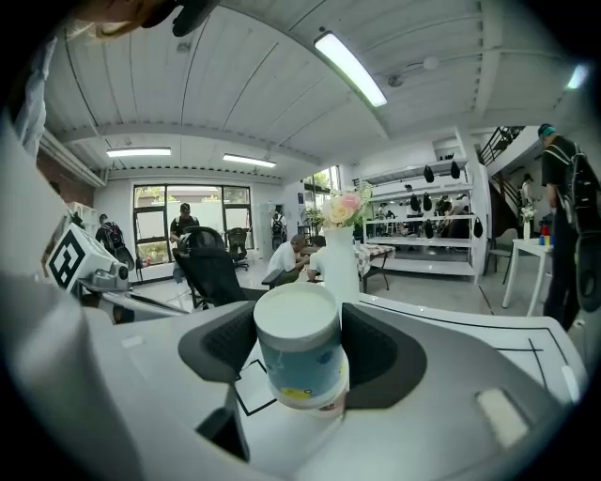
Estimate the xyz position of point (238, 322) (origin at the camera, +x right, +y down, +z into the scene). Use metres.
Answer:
(-0.035, 0.051, 0.070)

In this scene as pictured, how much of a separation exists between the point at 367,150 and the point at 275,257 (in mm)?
3085

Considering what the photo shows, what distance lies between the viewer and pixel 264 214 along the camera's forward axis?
4331mm

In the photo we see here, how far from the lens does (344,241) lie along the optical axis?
0.328 metres

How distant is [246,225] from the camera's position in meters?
4.765

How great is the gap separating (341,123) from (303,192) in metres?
3.727

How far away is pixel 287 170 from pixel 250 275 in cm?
341.9

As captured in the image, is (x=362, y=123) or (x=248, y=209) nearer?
(x=362, y=123)

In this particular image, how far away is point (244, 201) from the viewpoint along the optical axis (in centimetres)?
465.5

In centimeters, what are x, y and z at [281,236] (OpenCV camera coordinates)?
(-64.7, 6.0, 459.0)

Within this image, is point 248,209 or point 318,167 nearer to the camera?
point 318,167

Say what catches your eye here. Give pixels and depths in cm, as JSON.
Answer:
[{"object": "blue-printed cup", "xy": [301, 353], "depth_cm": 6.5}]

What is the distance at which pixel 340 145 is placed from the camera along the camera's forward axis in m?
3.015

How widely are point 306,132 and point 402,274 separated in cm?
329.8

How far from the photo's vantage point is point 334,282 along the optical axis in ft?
1.104

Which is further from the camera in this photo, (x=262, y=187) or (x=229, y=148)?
(x=262, y=187)

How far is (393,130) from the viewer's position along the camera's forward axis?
2.263 metres

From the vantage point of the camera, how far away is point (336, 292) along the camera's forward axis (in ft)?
1.092
